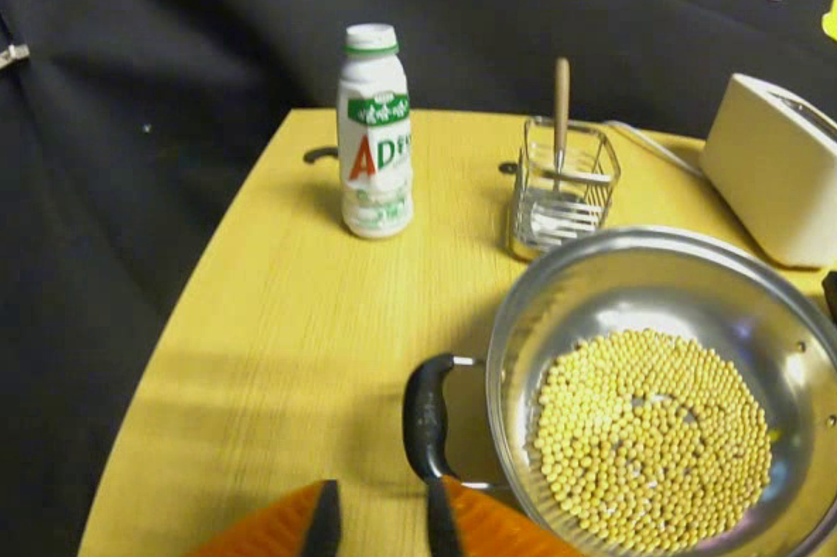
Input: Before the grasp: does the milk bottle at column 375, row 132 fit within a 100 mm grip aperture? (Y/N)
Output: Y
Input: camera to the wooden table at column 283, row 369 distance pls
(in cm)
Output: The wooden table at column 283, row 369 sits about 29.7 cm away.
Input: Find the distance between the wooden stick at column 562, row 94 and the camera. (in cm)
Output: Somewhere near 35.6 cm.
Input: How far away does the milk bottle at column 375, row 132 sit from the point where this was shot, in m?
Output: About 0.312 m.
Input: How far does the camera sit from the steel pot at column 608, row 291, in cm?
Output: It's about 31.3 cm away.
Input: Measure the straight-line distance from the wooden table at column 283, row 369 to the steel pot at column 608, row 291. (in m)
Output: ~0.241 m
